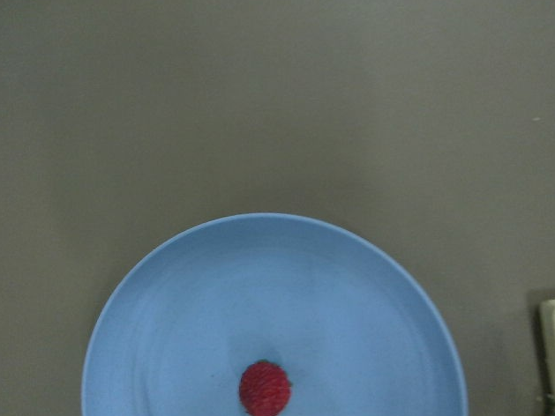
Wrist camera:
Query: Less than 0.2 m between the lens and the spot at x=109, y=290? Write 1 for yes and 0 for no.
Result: 0
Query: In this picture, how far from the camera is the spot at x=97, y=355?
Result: 0.24 m.
